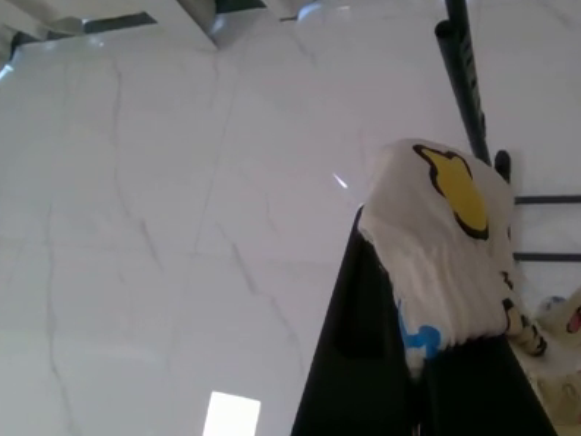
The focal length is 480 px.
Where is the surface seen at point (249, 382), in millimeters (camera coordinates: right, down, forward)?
(-103, 435, 1272)

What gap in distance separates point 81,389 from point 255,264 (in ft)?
2.172

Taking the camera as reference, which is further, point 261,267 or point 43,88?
point 43,88

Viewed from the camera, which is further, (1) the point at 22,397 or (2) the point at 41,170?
(2) the point at 41,170

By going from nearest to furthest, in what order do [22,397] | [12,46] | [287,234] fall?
[287,234] < [22,397] < [12,46]

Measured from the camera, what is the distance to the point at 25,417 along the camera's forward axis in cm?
156.1

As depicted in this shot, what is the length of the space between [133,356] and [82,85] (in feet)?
3.728

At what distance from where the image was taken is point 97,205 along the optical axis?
5.723 feet

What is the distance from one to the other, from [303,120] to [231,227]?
39.1 centimetres

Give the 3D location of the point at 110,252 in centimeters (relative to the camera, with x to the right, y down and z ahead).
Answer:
(-58.1, 11.4, 164.3)

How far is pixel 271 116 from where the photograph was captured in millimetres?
1529

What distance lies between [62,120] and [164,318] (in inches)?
39.50

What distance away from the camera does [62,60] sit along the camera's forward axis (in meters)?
2.115

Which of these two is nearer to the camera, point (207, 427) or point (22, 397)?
point (207, 427)

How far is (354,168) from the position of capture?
1333mm

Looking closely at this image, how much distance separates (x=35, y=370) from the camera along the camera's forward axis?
1.608 m

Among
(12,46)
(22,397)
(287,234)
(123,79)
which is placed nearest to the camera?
(287,234)

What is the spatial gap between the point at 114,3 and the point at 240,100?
66.3 cm

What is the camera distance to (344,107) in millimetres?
1417

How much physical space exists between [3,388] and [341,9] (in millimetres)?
1643

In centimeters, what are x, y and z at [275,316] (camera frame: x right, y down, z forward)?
(-3.4, 26.8, 130.0)

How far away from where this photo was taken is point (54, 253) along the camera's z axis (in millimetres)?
1753

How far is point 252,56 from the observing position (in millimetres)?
1644
